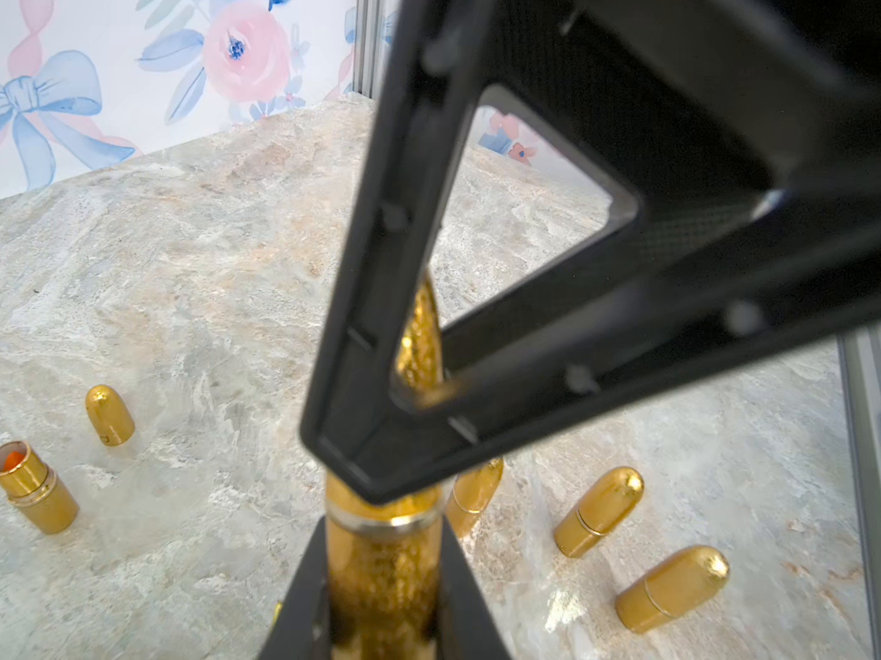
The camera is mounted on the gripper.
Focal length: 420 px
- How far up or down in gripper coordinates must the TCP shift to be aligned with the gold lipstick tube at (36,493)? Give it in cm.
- 8.5 cm down.
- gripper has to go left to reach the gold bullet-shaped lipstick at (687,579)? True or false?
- False.
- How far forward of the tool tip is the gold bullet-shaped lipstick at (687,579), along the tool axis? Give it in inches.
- 2.0 in.
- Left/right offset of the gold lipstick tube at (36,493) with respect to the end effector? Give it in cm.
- 16.5 cm to the left.
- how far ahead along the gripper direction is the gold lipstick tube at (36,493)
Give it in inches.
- 3.0 in.
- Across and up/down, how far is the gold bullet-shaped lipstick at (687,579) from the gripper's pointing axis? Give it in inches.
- 5.3 in to the right and 4.1 in down.
